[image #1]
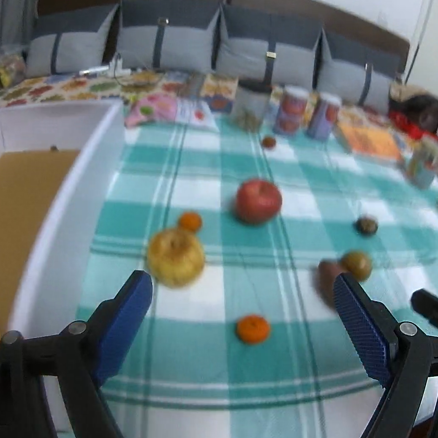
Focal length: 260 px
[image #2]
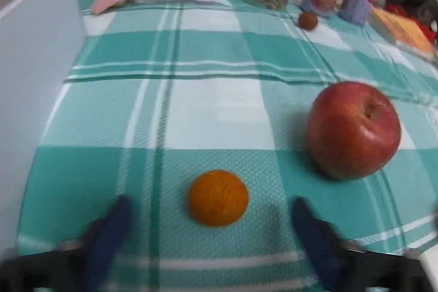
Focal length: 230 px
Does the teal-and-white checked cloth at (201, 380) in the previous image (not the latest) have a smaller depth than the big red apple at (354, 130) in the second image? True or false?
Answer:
False
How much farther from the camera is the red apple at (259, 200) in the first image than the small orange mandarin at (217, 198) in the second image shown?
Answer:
24.5cm
